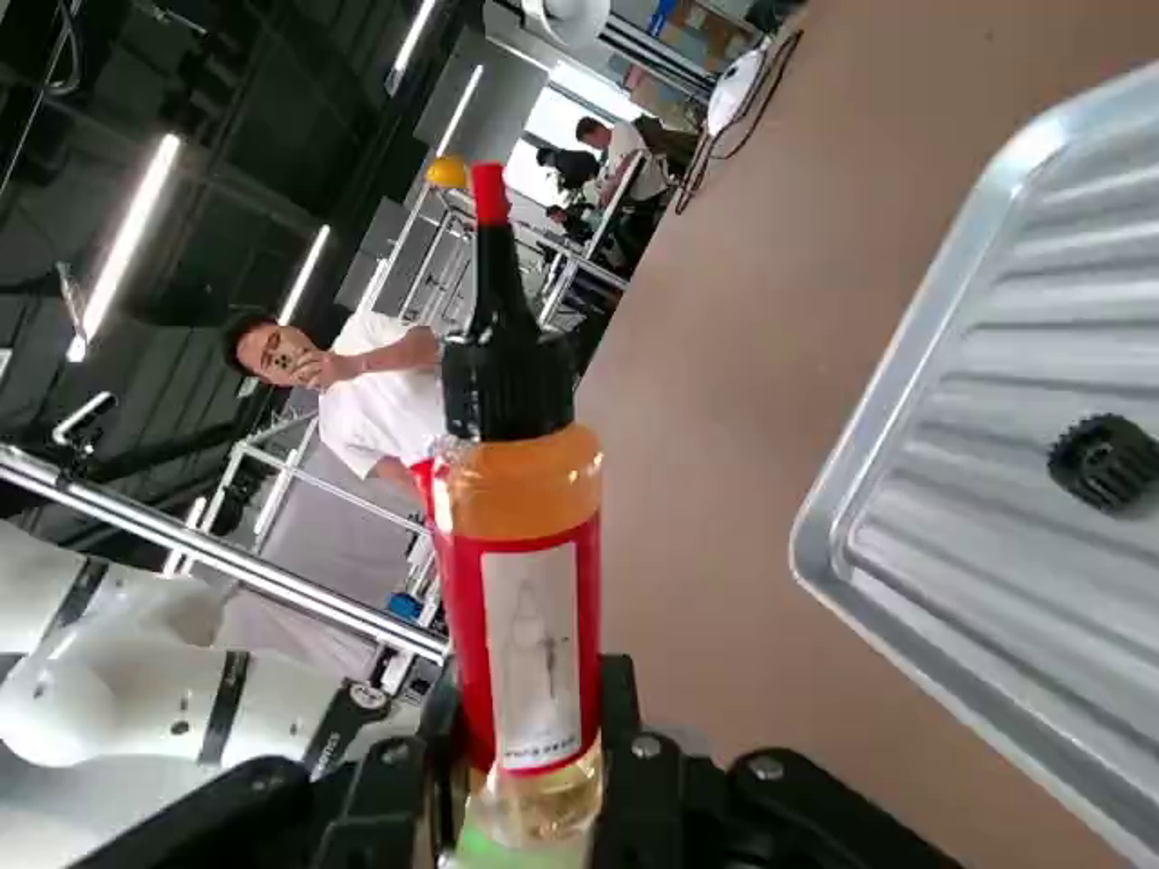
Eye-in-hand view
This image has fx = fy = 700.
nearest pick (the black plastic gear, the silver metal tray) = The black plastic gear.
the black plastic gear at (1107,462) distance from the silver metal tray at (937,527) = 6.6 cm.
